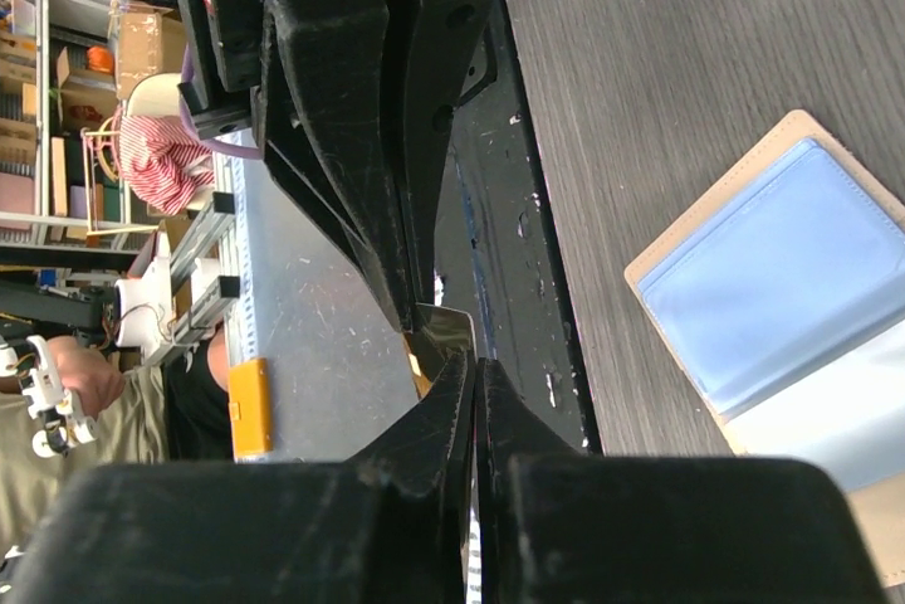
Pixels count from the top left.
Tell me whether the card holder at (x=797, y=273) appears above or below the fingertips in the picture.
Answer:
above
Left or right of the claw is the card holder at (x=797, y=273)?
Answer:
right
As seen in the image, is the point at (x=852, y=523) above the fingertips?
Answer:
nope
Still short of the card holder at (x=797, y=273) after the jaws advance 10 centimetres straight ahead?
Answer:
nope
